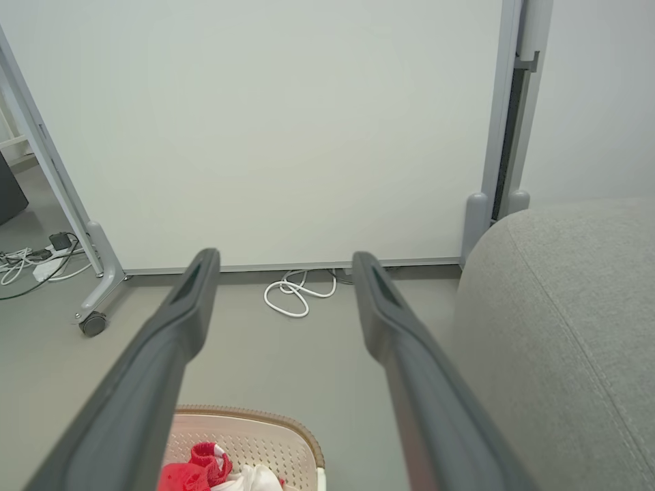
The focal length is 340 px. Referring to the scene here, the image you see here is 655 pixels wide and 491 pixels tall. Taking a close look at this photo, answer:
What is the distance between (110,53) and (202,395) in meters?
0.701

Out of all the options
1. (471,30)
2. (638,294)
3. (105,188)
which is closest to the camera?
(638,294)

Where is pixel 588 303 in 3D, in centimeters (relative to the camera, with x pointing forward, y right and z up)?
(29.7, 21.8, -4.8)

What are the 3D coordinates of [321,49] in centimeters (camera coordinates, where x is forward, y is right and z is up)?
(58.9, -1.2, 35.0)

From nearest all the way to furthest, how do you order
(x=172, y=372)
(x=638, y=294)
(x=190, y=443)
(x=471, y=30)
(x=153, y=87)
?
(x=172, y=372)
(x=638, y=294)
(x=190, y=443)
(x=471, y=30)
(x=153, y=87)

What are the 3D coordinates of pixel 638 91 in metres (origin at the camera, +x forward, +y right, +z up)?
(0.596, 0.532, 0.265)

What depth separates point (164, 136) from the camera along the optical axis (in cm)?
68.6

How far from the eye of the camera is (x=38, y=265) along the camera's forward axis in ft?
3.585

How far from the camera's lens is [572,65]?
0.584 metres

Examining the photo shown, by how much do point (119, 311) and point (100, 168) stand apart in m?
0.391

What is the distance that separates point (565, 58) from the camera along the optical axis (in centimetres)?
57.9

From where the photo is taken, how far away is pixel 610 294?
0.965ft

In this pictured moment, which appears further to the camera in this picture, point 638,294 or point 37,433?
point 37,433

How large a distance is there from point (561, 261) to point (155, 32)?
727 millimetres

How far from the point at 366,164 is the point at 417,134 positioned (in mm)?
111

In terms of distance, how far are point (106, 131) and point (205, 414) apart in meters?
0.635

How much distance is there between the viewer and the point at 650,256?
0.316m

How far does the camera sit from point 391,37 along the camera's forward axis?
1.893 feet

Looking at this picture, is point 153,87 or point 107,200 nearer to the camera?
point 153,87

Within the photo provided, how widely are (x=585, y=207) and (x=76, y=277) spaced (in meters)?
1.314

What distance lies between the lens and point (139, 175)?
2.419 ft

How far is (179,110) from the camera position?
25.76 inches

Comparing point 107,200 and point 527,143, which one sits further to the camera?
point 107,200
